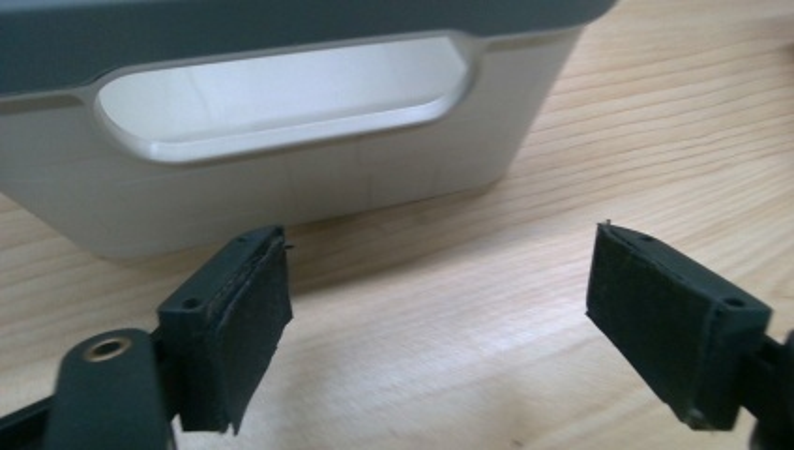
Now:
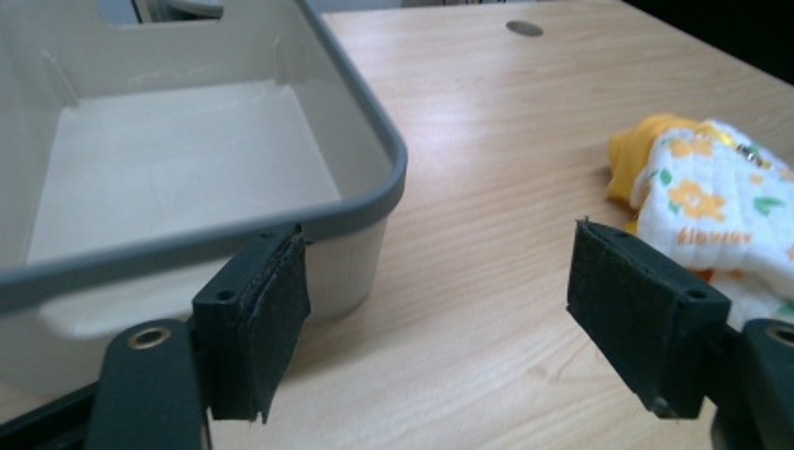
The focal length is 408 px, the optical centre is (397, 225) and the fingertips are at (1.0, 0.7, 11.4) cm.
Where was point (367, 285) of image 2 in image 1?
[508, 160]
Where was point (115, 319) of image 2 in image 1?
[205, 146]
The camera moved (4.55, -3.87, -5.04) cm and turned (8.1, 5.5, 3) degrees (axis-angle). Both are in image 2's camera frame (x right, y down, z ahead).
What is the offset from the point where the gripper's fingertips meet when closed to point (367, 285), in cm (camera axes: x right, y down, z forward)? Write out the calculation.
Match in image 1: (508, 160)
Lens distortion: small
Corrected for the turn = (508, 160) rotated by (-8.1, -5.5, -3) degrees = (464, 214)
Disparity in x = 464 - 367 = 97 px
Pixels from centre = 464 - 397 = 67 px
Depth = (focal length · move right - pixels from centre · move ahead) / disparity = (408 · 4.55 - 67 · (-5.04)) / 97 = (1856.4 - (-337.68)) / 97 = 2194.08 / 97 = 22.6 cm
Right of the camera = (x - centre x) · depth / focal length = (367 - 397) · 22.6 / 408 = -1.7 cm
Down from the camera = (y - centre y) · depth / focal length = (285 - 225) · 22.6 / 408 = 3.3 cm
From the fingertips = (right, down, depth) - fingertips = (-1.7, 3.3, 22.6) - (1.0, 0.7, 11.4) = (-2.7, 2.6, 11.2) cm
If I closed now, would that point be between the fingertips? no
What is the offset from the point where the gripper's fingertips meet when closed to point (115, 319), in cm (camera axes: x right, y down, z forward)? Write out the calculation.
Match in image 1: (205, 146)
Lens distortion: small
Corrected for the turn = (205, 146) rotated by (-8.1, -5.5, -3) degrees = (156, 214)
Disparity in y = 214 - 319 = -105 px
Pixels from centre = 214 - 225 = -11 px
Depth = (focal length · move down - pixels from centre · move ahead) / disparity = (408 · (-3.87) - (-11) · (-5.04)) / (-105) = (-1578.96 - 55.44) / (-105) = -1634.4 / (-105) = 15.6 cm
Right of the camera = (x - centre x) · depth / focal length = (115 - 397) · 15.6 / 408 = -10.8 cm
Down from the camera = (y - centre y) · depth / focal length = (319 - 225) · 15.6 / 408 = 3.6 cm
From the fingertips = (right, down, depth) - fingertips = (-10.8, 3.6, 15.6) - (1.0, 0.7, 11.4) = (-11.8, 2.9, 4.2) cm
If I closed now, would that point be between the fingertips? no
